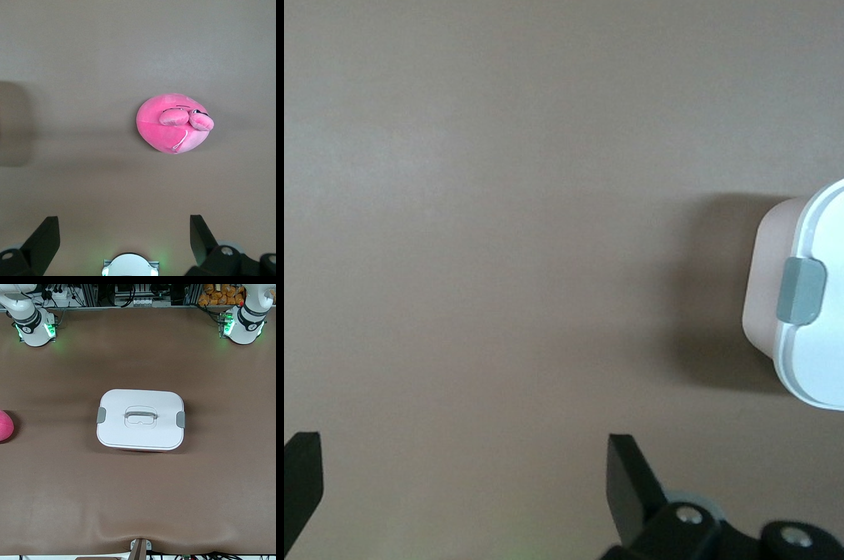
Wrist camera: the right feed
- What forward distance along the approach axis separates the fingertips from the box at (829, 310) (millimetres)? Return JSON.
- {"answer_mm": 289}
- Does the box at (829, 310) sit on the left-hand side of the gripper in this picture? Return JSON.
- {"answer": false}
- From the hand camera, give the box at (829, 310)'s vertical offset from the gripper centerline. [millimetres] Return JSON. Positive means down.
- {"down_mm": -11}
